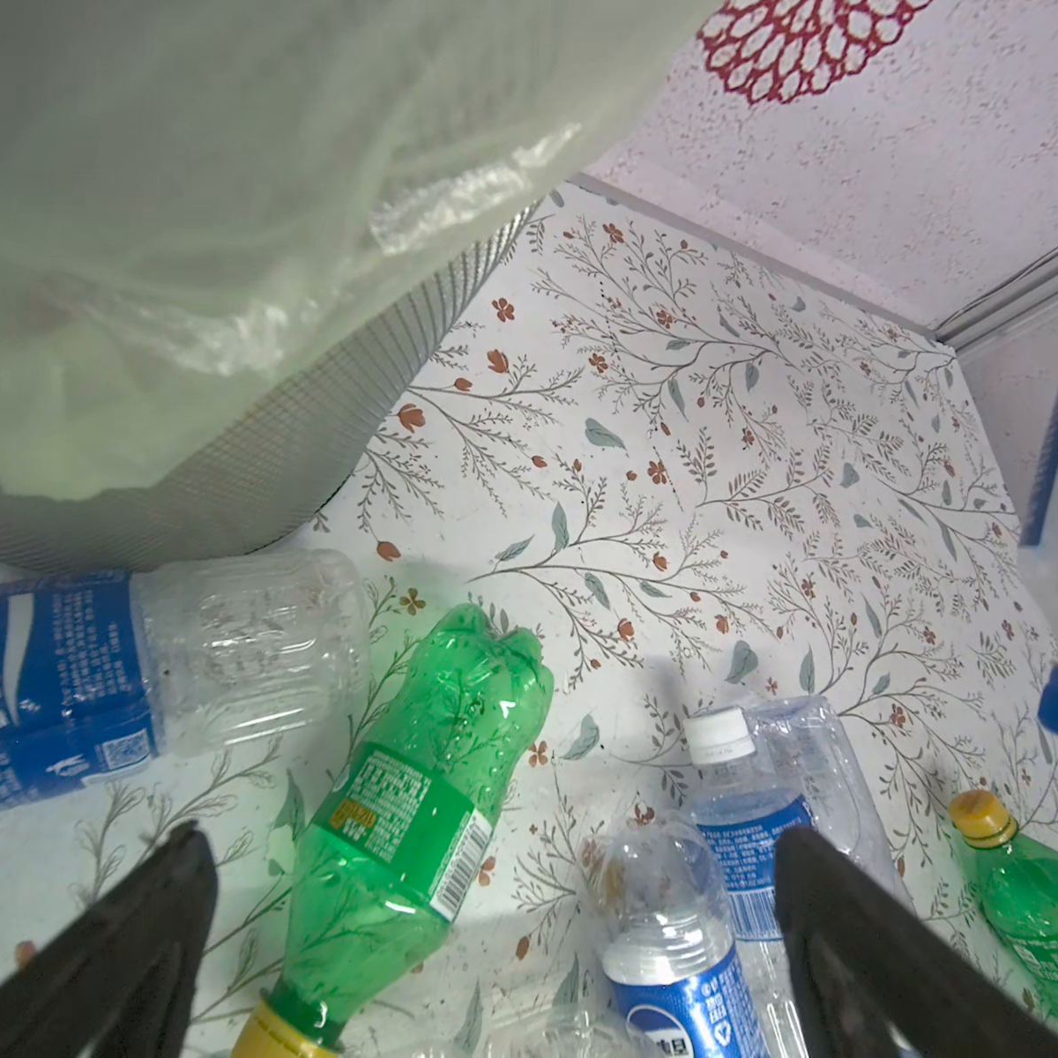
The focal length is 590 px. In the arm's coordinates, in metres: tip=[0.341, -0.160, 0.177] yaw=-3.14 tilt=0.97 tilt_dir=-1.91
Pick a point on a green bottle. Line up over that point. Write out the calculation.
Green bottle: at (429, 778)
Where the gripper would land: (350, 832)
Gap right in the image: about 0.024 m
Gap up in the image: about 0.015 m
Image right, in the arm's axes = (cos(yaw), sin(yaw)) = (cos(-3.14), sin(-3.14)) = (-1.000, -0.002)
Image up, in the arm's axes = (-sin(yaw), cos(yaw)) = (0.002, -1.000)
Move = gap right * image right + gap up * image up = 0.024 * (-1.000, -0.002) + 0.015 * (0.002, -1.000) = (-0.024, -0.015) m
Target = tip + move = (0.341, -0.160) + (-0.024, -0.015) = (0.317, -0.175) m
Distance to move = sqrt((-0.024)^2 + (-0.015)^2) = 0.028 m
Lined up before the move (within 0.02 m)? 0.028 >= 0.02, so no
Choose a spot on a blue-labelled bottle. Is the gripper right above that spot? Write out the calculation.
Blue-labelled bottle: at (72, 677)
Where the gripper would land: (350, 832)
Gap right in the image: about -0.084 m
Gap up in the image: about 0.038 m
Image right, in the arm's axes = (cos(yaw), sin(yaw)) = (cos(-3.14), sin(-3.14)) = (-1.000, -0.002)
Image up, in the arm's axes = (-sin(yaw), cos(yaw)) = (0.002, -1.000)
Move = gap right * image right + gap up * image up = -0.084 * (-1.000, -0.002) + 0.038 * (0.002, -1.000) = (0.084, -0.038) m
Target = tip + move = (0.341, -0.160) + (0.084, -0.038) = (0.425, -0.198) m
Distance to move = sqrt(0.084^2 + (-0.038)^2) = 0.092 m
Lined up (within 0.02 m)? 0.092 >= 0.02, so no
